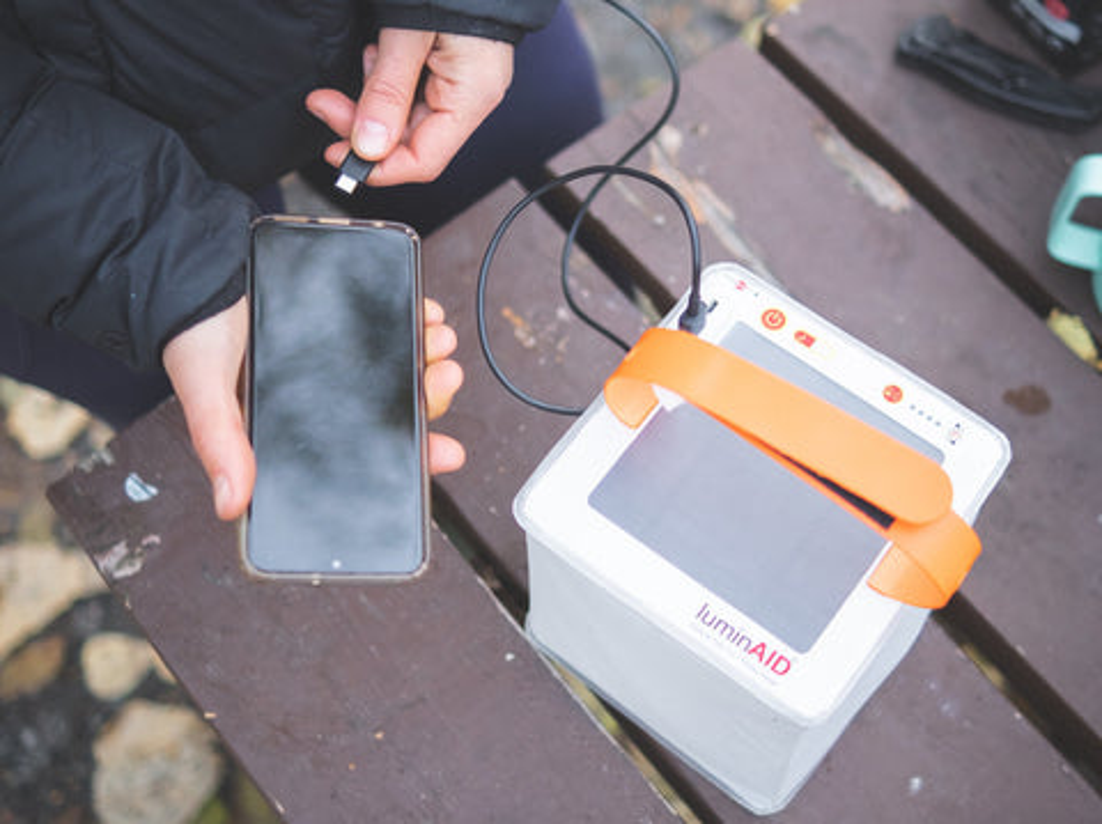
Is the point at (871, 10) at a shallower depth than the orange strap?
No
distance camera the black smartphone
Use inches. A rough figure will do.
26
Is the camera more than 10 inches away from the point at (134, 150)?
Yes
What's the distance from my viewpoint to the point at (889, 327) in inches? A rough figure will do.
29
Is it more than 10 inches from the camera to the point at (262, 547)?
Yes
